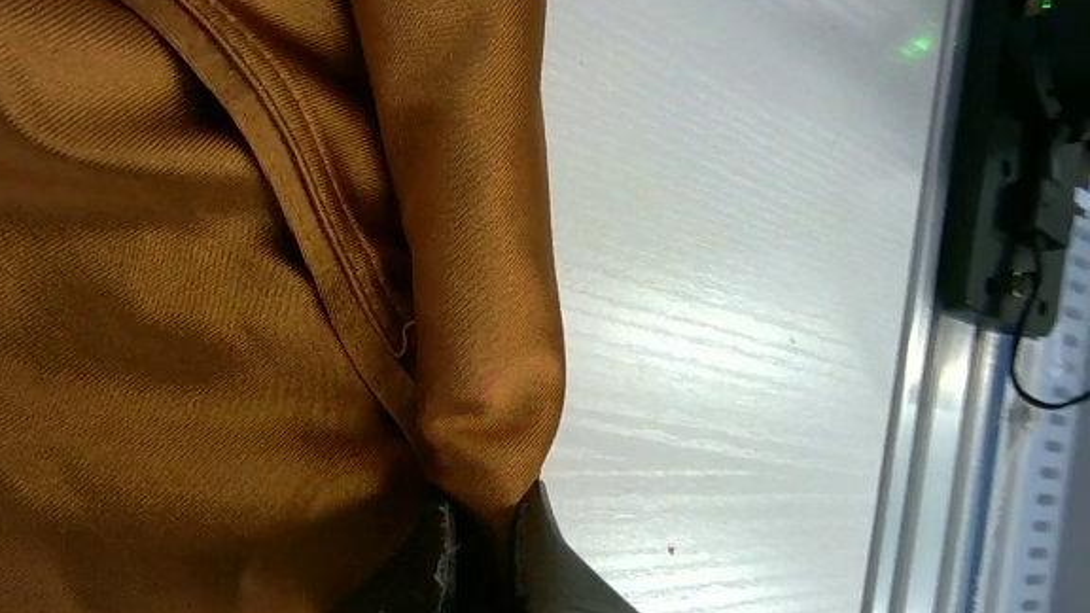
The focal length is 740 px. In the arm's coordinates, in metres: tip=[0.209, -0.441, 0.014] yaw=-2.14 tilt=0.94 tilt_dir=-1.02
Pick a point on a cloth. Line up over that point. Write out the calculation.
Cloth: at (216, 277)
Where the gripper would land: (469, 491)
Error right in the image ≈ -0.050 m
Error up in the image ≈ 0.041 m
Image right, in the arm's axes = (cos(yaw), sin(yaw)) = (cos(-2.14), sin(-2.14)) = (-0.539, -0.842)
Image up, in the arm's axes = (-sin(yaw), cos(yaw)) = (0.842, -0.539)
Move = error right * image right + error up * image up = -0.050 * (-0.539, -0.842) + 0.041 * (0.842, -0.539) = (0.061, 0.020) m
Goal = tip + move = (0.209, -0.441) + (0.061, 0.020) = (0.270, -0.421) m
Distance to move = sqrt(0.061^2 + 0.020^2) = 0.064 m
Already lined up (within 0.02 m)? 0.064 >= 0.02, so no
